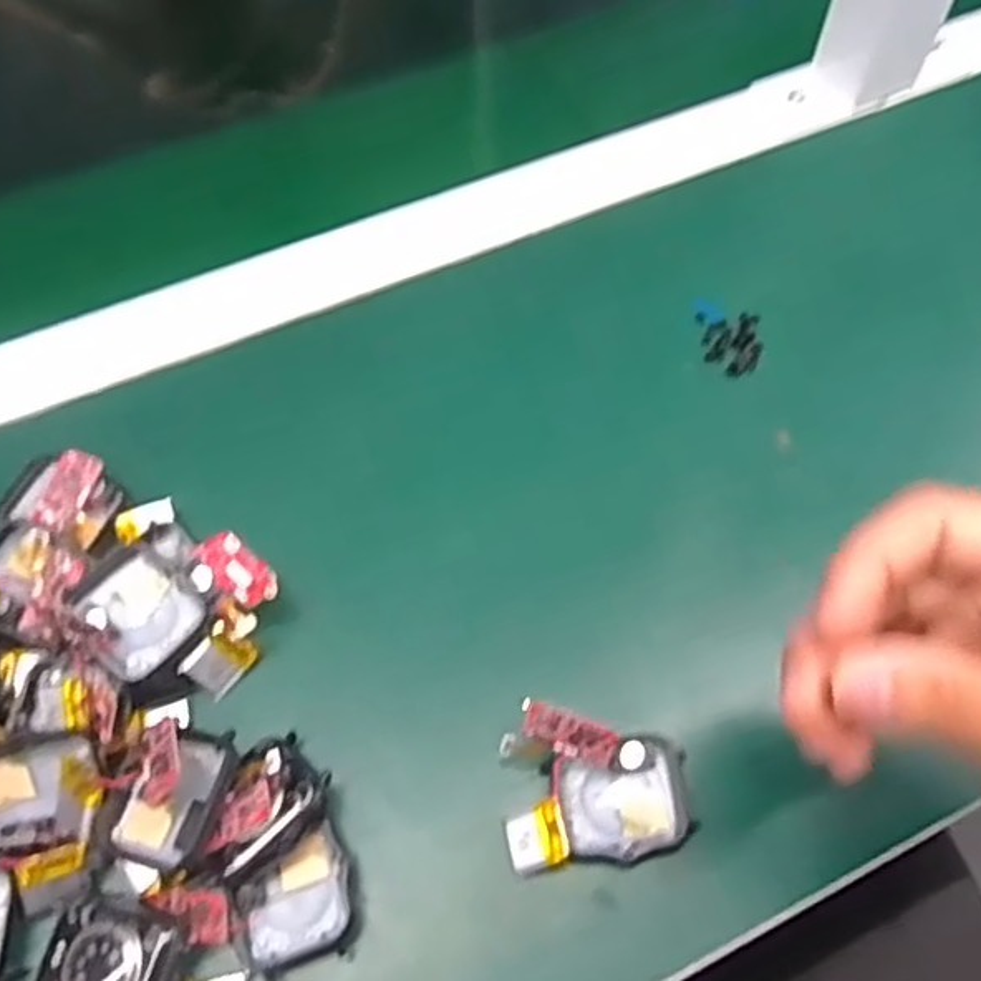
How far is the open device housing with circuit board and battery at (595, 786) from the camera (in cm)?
30.9
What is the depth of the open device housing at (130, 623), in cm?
32.4
